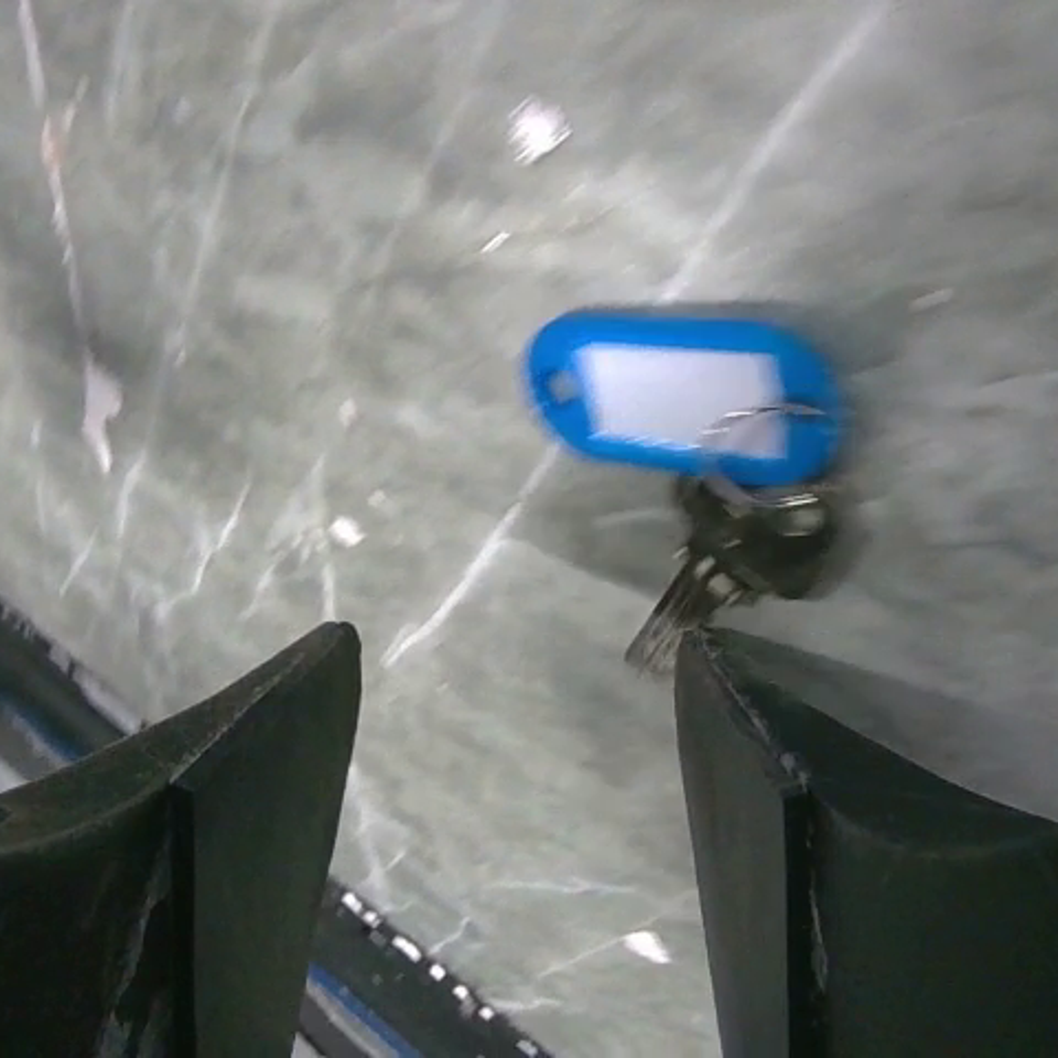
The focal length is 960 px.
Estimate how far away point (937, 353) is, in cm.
11.0
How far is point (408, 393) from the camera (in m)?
0.16
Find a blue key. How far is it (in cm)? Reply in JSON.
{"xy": [638, 375], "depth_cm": 13.1}
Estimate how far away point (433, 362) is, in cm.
15.8
